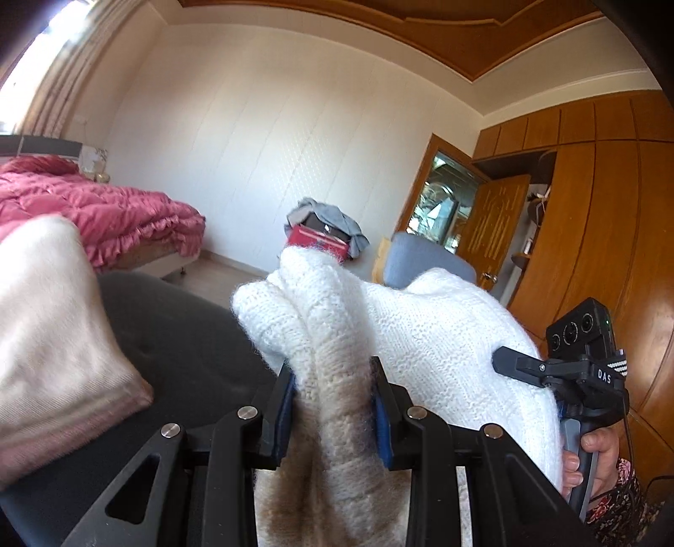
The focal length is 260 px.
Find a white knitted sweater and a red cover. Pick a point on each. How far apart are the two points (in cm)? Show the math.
White knitted sweater: at (289, 308), depth ~ 12.1 cm
Red cover: at (303, 236), depth ~ 209.7 cm
Offset in the image plane ~ 52.2 cm
Depth offset = 209.7 - 12.1 = 197.6 cm
Total distance = sqrt(offset in the image plane**2 + depth offset**2) = sqrt(52.2**2 + 197.6**2) = 204.4 cm
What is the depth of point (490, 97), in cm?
177.8
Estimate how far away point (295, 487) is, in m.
0.086
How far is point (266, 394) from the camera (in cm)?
9.2
